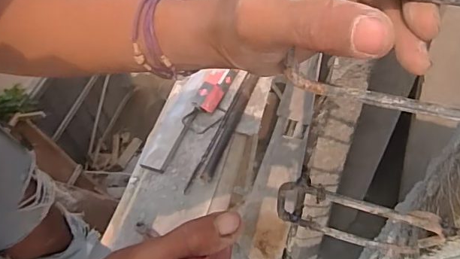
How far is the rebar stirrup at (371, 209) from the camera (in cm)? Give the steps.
Opposite edges: (276, 198), (444, 242)
True size ≈ 16.1 cm
Size in the image = √((444 − 276)² + (242 − 198)²) = 174 px
Focal length ≈ 440 px
Depth = focal length × true size ÷ size in the image = 440 × 16.1 ÷ 174 = 40.7 cm
